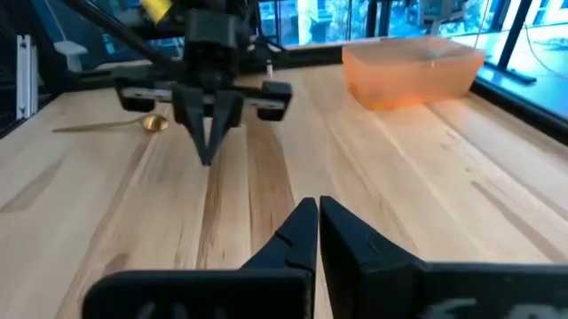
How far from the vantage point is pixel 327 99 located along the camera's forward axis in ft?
1.554

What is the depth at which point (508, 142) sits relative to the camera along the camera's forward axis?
0.344 m

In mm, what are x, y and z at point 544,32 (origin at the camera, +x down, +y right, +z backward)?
(-1478, 2937, -3298)

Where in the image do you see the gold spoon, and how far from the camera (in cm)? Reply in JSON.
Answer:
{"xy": [155, 123], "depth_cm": 42.9}

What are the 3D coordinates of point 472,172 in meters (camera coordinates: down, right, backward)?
(0.013, 0.195, -0.304)

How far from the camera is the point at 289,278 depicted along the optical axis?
35 millimetres

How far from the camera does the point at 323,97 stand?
47.8 centimetres

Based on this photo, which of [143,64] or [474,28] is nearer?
[143,64]

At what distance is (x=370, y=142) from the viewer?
0.362 meters

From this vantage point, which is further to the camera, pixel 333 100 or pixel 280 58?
pixel 280 58

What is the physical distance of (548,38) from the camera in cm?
317.0

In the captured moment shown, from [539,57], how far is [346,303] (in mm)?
4023

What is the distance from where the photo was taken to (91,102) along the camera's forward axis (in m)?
0.523

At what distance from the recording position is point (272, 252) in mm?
64

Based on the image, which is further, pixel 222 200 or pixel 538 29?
pixel 538 29

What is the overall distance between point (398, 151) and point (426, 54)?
0.851 feet

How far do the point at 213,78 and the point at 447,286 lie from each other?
0.306m
